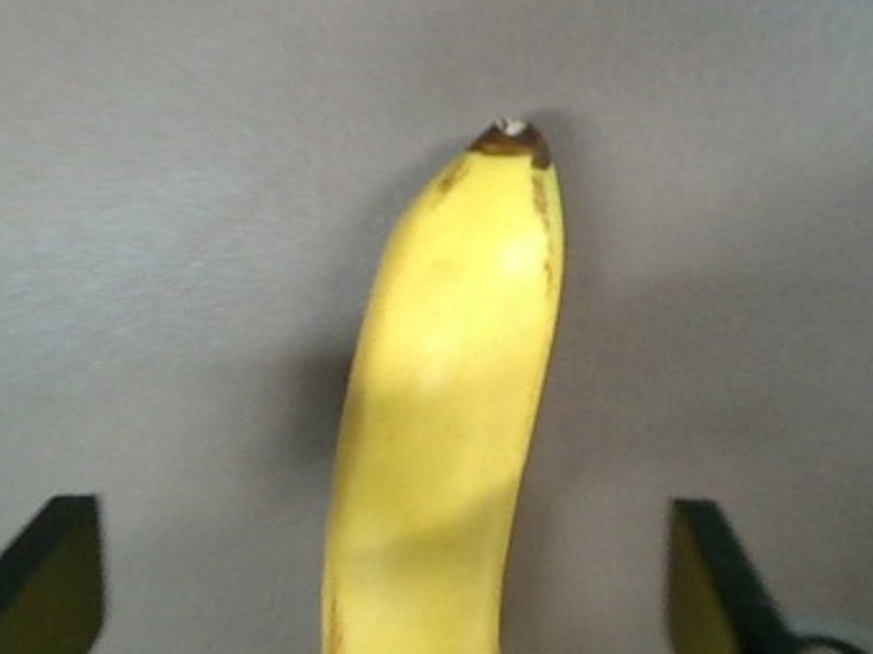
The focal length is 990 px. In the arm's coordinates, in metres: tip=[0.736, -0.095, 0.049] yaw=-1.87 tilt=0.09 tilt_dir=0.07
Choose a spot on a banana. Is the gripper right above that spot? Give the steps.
Banana: at (444, 428)
Going straight down, the gripper lands at: (389, 531)
Offset right in the picture ≈ 0.010 m
Offset up in the picture ≈ 0.018 m
Picture right, in the arm's axes = (cos(yaw), sin(yaw)) = (cos(-1.87), sin(-1.87)) = (-0.295, -0.956)
Picture up, in the arm's axes = (-sin(yaw), cos(yaw)) = (0.956, -0.295)
Move = offset right × picture right + offset up × picture up = 0.010 × (-0.295, -0.956) + 0.018 × (0.956, -0.295) = (0.014, -0.015) m
Goal = tip + move = (0.736, -0.095) + (0.014, -0.015) = (0.750, -0.110) m
Length of the move = √(0.014² + (-0.015)²) = 0.021 m
Lined up (within 0.02 m)? 0.021 ≥ 0.02, so no
